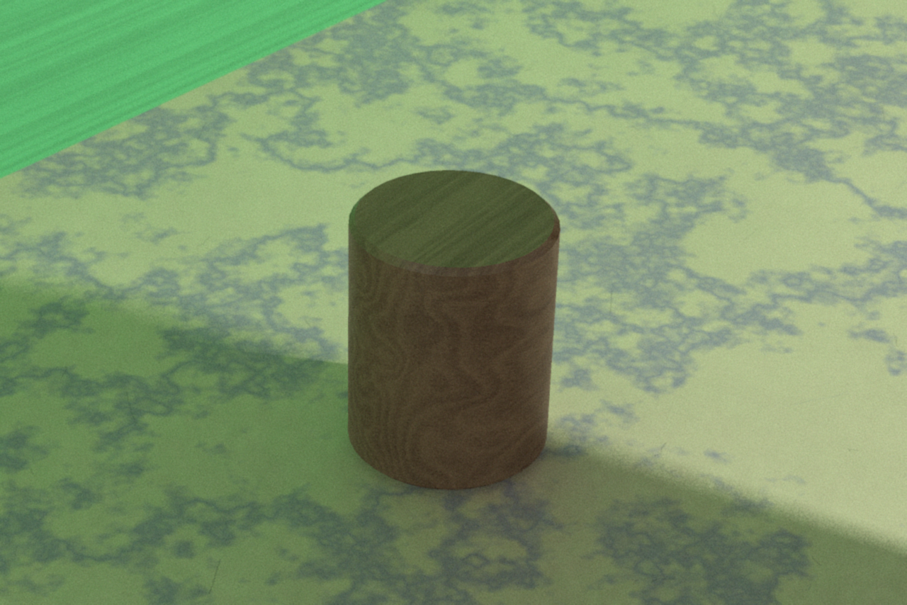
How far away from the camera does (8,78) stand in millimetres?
591

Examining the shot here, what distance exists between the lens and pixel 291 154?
621 mm

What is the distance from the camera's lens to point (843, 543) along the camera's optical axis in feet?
1.535

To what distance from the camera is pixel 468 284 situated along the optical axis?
0.450 metres

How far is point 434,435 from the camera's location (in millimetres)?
471

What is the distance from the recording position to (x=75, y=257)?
0.566m

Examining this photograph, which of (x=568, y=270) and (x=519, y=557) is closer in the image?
(x=519, y=557)

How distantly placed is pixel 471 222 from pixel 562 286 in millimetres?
98

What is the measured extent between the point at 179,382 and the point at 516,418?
0.301 ft

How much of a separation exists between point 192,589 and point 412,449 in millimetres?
61

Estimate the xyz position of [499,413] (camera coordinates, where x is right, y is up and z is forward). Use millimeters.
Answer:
(11, -25, 471)

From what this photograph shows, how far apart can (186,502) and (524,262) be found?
9.6 cm

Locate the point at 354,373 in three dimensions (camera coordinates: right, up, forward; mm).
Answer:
(-23, -16, 479)

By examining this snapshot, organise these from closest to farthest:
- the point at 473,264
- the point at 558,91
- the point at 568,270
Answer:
the point at 473,264 → the point at 568,270 → the point at 558,91

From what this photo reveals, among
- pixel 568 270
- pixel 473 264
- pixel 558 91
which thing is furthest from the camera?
pixel 558 91

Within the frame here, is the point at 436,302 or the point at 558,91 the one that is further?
the point at 558,91

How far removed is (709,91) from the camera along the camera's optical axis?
667 mm

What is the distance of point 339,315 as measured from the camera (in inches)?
21.42

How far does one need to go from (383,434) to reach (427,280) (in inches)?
1.80

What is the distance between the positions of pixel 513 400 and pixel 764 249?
0.137 meters

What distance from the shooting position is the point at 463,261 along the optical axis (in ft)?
1.481

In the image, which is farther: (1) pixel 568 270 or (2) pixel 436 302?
(1) pixel 568 270

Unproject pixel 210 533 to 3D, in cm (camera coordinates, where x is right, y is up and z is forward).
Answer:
(-5.4, -5.2, 46.4)
